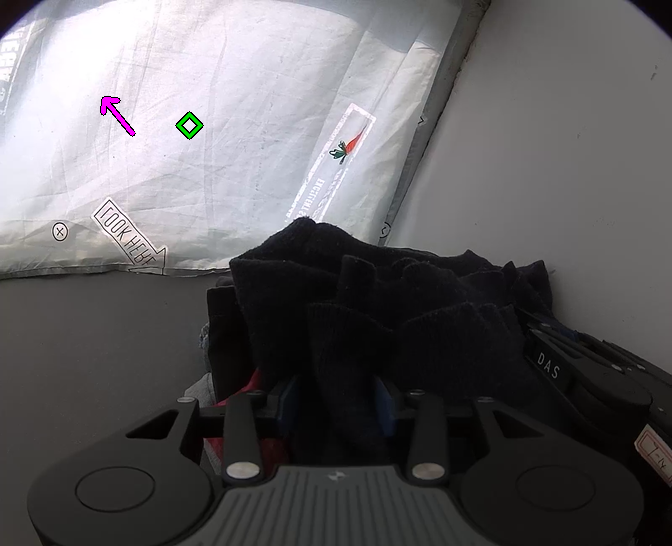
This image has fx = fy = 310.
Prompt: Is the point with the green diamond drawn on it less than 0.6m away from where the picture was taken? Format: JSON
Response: {"estimate": true}

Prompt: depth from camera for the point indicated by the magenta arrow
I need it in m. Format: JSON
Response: {"estimate_m": 0.217}

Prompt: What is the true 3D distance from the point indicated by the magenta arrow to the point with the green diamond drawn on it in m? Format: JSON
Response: {"estimate_m": 0.114}

